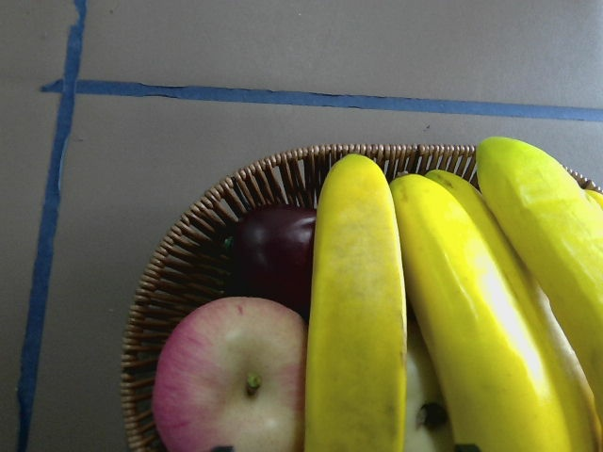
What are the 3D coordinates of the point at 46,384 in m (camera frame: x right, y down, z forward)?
(-0.147, 0.092, 0.249)

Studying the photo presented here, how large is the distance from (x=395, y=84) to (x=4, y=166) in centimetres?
26.3

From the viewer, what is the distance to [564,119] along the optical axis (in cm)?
31.8

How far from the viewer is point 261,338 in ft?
0.609

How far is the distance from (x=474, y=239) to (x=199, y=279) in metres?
0.146

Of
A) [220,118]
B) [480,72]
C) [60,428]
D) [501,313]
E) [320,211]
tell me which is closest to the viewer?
[501,313]

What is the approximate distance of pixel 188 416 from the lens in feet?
0.568

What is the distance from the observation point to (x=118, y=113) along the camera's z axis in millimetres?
286

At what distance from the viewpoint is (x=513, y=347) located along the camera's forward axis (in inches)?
6.52

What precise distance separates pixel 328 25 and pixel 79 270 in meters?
0.236

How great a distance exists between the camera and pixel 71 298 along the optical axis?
0.853ft

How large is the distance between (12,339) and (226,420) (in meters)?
0.159

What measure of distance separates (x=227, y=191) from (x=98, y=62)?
0.143m

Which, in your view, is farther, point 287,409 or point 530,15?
point 530,15

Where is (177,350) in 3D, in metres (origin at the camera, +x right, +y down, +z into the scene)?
(-0.053, 0.053, 0.183)

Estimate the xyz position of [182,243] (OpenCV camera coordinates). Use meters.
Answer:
(-0.064, 0.010, 0.231)

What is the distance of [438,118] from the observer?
0.308m

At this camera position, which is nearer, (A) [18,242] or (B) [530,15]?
(A) [18,242]

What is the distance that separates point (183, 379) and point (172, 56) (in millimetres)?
219

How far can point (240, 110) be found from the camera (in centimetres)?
29.5

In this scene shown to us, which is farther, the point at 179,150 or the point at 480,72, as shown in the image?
the point at 480,72

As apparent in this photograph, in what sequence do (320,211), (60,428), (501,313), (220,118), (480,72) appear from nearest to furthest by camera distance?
(501,313)
(320,211)
(60,428)
(220,118)
(480,72)

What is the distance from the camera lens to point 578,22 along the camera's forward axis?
33.6 cm
